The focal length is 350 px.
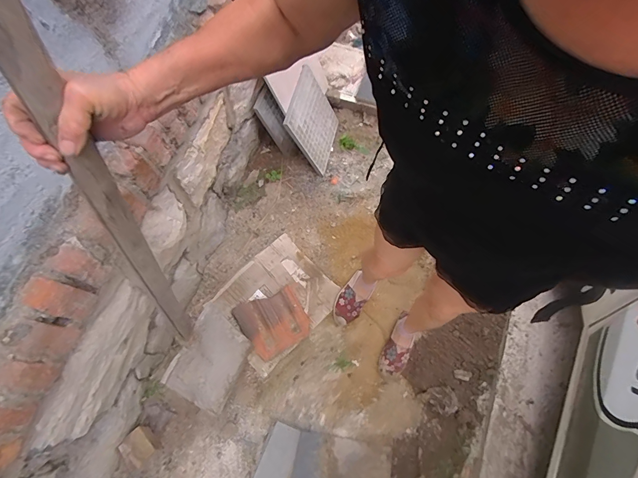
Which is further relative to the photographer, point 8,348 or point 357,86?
point 357,86

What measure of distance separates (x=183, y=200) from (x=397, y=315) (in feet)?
2.768

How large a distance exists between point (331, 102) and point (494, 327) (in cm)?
117.3

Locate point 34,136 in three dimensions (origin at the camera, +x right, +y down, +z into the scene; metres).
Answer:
(-0.263, -0.095, 0.323)

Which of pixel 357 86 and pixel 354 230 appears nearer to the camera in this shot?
pixel 354 230

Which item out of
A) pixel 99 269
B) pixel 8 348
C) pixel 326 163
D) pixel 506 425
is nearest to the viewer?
pixel 8 348

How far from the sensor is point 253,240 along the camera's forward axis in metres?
1.335

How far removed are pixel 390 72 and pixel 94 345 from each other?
869 mm

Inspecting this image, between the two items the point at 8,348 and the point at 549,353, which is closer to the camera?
the point at 8,348

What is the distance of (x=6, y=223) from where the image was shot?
581 millimetres

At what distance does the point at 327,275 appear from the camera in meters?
1.321

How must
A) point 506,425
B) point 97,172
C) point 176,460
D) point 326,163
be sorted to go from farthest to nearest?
point 326,163
point 506,425
point 176,460
point 97,172

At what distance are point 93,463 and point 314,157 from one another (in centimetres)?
122.7

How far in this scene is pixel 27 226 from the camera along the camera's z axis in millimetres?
622

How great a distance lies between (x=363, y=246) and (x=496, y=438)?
78.5 centimetres

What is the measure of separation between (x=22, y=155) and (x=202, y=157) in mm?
468

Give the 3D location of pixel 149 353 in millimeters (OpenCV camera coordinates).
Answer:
(-504, 342, 1043)

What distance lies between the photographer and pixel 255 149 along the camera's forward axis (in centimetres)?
152.1

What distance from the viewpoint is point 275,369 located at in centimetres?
118.8

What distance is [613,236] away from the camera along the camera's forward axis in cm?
21.4

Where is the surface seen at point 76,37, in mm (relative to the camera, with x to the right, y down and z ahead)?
(-423, -353, 612)

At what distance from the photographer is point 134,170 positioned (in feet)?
2.458

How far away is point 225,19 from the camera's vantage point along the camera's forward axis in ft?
1.225
